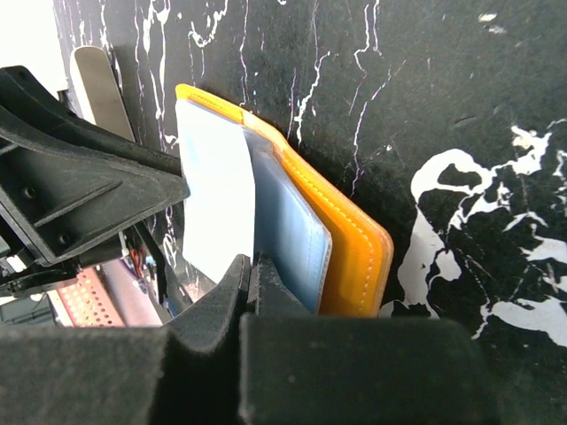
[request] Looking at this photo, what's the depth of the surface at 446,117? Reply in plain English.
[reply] About 93 millimetres.
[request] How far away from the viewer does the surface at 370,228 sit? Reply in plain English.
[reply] It's about 109 millimetres away.
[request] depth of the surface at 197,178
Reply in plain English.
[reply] Approximately 198 millimetres.
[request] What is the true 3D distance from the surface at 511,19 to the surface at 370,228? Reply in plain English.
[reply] About 57 millimetres, straight-line.
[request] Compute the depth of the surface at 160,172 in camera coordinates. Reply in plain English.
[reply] The depth is 205 millimetres.
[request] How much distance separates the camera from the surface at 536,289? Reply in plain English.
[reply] The surface at 536,289 sits about 86 millimetres away.
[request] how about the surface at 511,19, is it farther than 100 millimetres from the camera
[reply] Nope.
